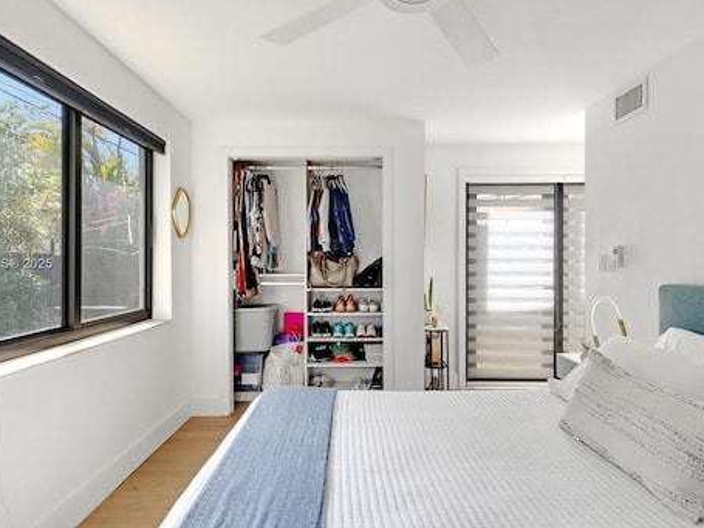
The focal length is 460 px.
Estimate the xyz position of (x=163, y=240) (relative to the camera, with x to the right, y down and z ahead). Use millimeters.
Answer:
(-1340, -165, 3233)

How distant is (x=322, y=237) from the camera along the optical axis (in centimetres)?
387

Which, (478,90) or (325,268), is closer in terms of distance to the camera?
(478,90)

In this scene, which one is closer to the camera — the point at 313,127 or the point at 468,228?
the point at 313,127

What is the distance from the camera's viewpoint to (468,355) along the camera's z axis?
175 inches

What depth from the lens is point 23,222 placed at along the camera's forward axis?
1.96 metres

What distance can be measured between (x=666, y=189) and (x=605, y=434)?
161 centimetres

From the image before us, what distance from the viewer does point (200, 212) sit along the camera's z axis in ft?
11.8

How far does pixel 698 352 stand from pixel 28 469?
2.70 meters

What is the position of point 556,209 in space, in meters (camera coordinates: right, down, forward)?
(1.96, -0.52, 4.40)

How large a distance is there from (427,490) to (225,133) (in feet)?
10.2

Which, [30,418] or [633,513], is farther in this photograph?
[30,418]

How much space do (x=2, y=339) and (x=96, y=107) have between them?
1.24 m

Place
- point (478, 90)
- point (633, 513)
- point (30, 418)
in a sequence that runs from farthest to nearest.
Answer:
point (478, 90) > point (30, 418) > point (633, 513)

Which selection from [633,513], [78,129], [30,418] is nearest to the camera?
[633,513]

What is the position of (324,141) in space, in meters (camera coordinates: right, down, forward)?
(-0.22, -0.96, 3.60)

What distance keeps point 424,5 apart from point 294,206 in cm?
270

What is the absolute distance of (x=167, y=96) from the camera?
307cm

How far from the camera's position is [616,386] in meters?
1.46

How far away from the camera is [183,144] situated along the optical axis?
3492 mm

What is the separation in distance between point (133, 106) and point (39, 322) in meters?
1.37

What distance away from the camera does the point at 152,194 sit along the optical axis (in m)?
3.24

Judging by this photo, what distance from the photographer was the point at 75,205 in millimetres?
2297
